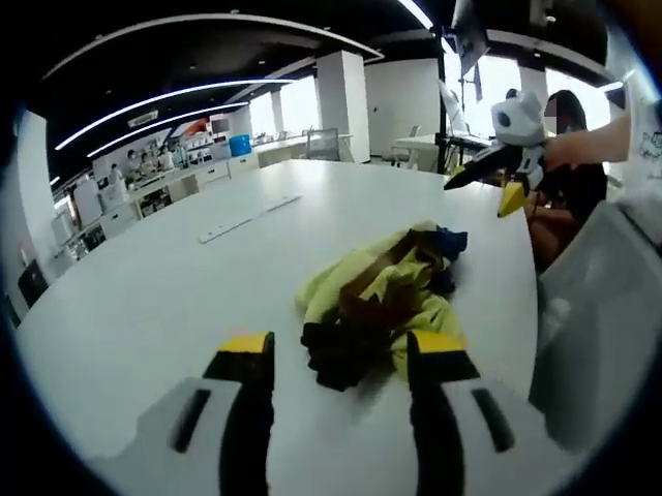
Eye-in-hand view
Question: Depth-wise, which is further back, point (430, 243) or point (314, 382)?
Answer: point (430, 243)

Question: Which is further into the scene, point (365, 122) or the garment located at (388, 300)?
Answer: point (365, 122)

Question: Can you tell how far point (358, 193) is from the camera, in metres? Round it.
Answer: roughly 0.57 metres

Question: If I'm looking through this camera, how far away is point (184, 184), in metres? Round it.
Answer: roughly 2.11 metres

Question: Point (337, 88) — depth, in metres? Round it.
Answer: roughly 3.54 metres

Question: Determine whether point (500, 134) is positioned at a distance of less than 0.1 metres from the camera.
Answer: no

